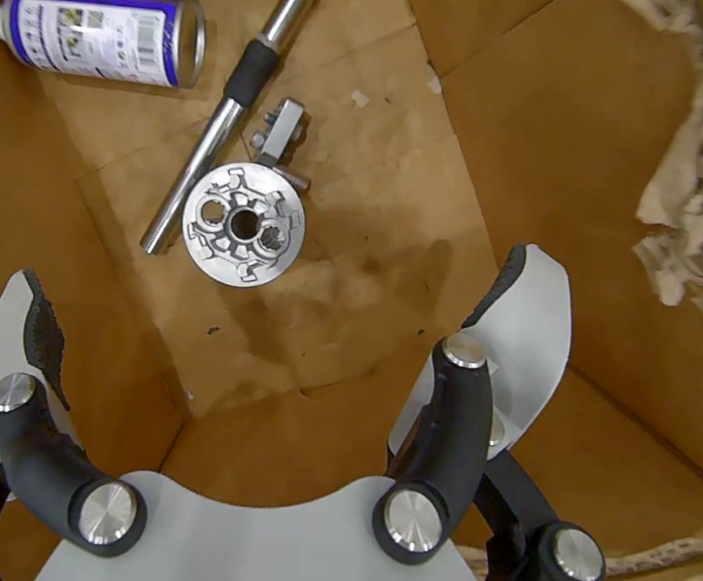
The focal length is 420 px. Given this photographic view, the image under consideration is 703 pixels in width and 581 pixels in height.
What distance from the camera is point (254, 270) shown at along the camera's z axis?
196mm

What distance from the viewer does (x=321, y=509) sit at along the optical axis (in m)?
0.066

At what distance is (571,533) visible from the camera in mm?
80

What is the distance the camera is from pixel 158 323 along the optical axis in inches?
10.09

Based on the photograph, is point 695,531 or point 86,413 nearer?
point 695,531

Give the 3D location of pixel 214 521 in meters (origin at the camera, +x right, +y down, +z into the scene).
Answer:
(-0.020, 0.034, 0.062)

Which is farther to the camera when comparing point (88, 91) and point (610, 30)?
point (88, 91)

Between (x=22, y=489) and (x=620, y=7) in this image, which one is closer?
(x=22, y=489)

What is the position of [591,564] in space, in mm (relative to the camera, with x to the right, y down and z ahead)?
(38, 44, 76)

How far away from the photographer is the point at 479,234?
0.252 metres

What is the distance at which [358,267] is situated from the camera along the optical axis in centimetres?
25.4

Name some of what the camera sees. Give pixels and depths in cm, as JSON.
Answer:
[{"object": "blue-labelled can", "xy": [104, 37], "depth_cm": 17.2}, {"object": "small metal bracket", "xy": [284, 129], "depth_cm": 21.1}, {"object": "long metal rod", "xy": [256, 72], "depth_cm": 20.8}]

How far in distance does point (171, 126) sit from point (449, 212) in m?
0.171

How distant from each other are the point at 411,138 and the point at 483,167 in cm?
4.3

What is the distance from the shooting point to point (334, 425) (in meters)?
0.230

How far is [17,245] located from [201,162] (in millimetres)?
100

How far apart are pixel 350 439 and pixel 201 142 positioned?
17.4 cm

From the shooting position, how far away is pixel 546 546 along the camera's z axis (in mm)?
78
